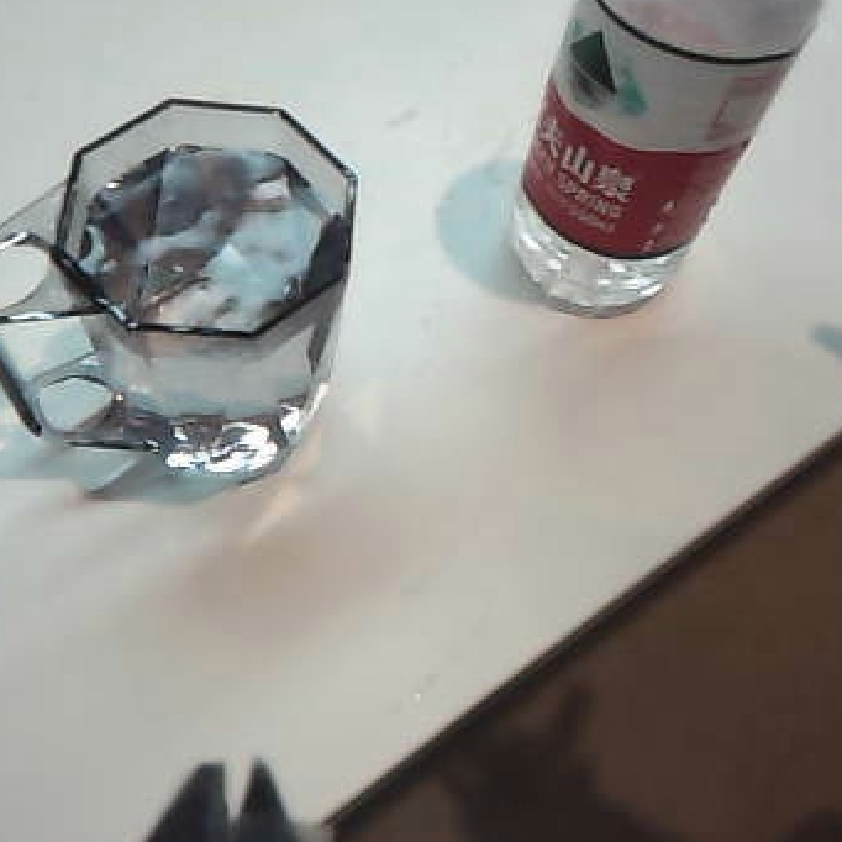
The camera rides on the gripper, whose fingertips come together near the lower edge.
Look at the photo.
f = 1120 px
Question: How far am I from the mug at pixel x=203, y=272, measured at the fingertips?
[A] 23 centimeters
[B] 14 centimeters
Answer: A

Question: In which direction and by how much should the end effector translate sideways to align with the bottle at pixel x=680, y=62?
[A] right: 10 centimeters
[B] left: 10 centimeters
Answer: A

Question: Forward distance along the approach axis, fingertips to the bottle at pixel x=680, y=62?
[A] 24 centimeters
[B] 7 centimeters
[C] 10 centimeters
[D] 16 centimeters
Answer: A

